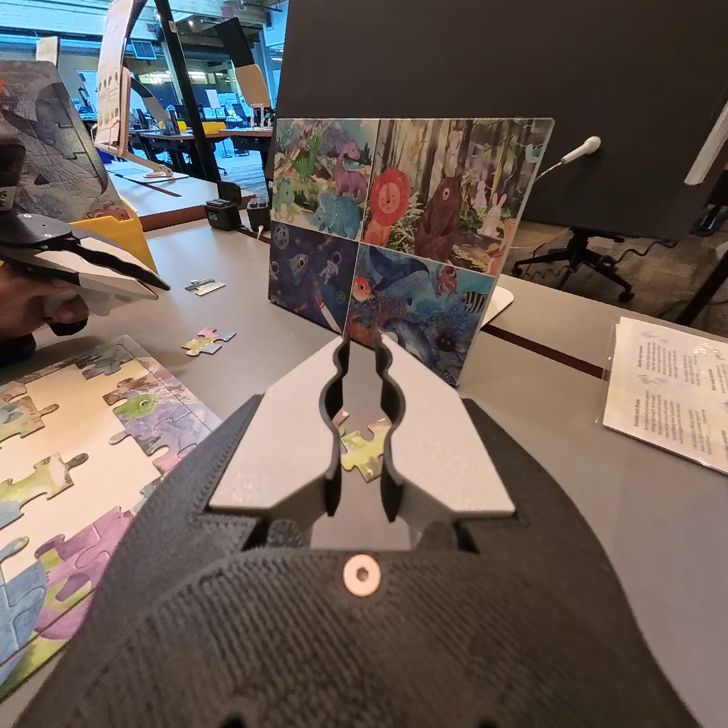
The point at (662, 418) or the point at (555, 165), farther from camera?
point at (662, 418)
The point at (428, 567) or the point at (87, 377), farther from camera?
point at (87, 377)
The point at (670, 576) or the point at (458, 495), farther from camera?
point at (670, 576)
Please estimate how far the point at (697, 484) lies from the point at (670, 576). Give it in m.
0.086
Depth estimate for the point at (697, 484), please. Give it in m.
0.227
What's the spatial distance between the point at (555, 165) and the point at (458, 495)? Give it in m.
0.272
Calculate the distance from the point at (87, 377) to the point at (428, 567). Give it in m.
0.419
